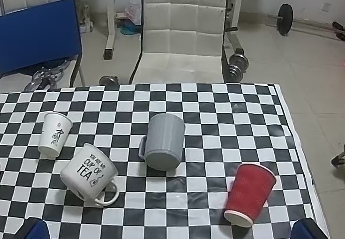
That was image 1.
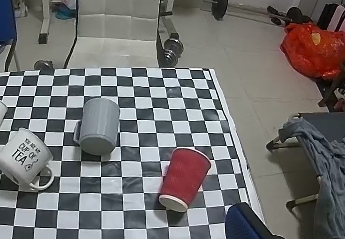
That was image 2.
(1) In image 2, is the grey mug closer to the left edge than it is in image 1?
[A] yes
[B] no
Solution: [A] yes
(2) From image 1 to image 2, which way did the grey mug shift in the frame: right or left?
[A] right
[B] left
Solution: [B] left
